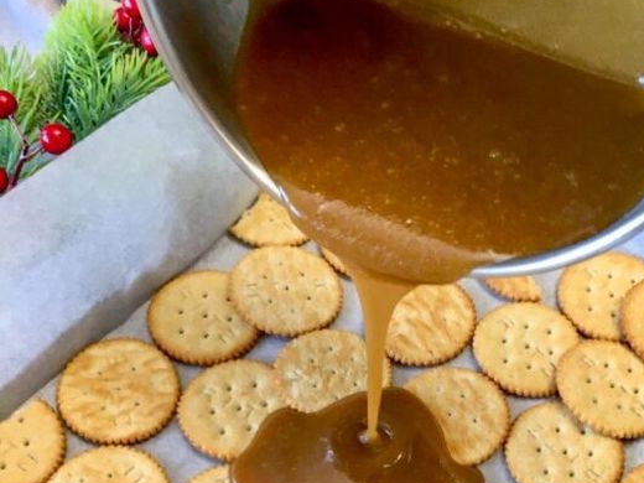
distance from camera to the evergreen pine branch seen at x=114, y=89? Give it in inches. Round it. About 25 in
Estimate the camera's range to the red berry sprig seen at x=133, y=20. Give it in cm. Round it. About 62 cm
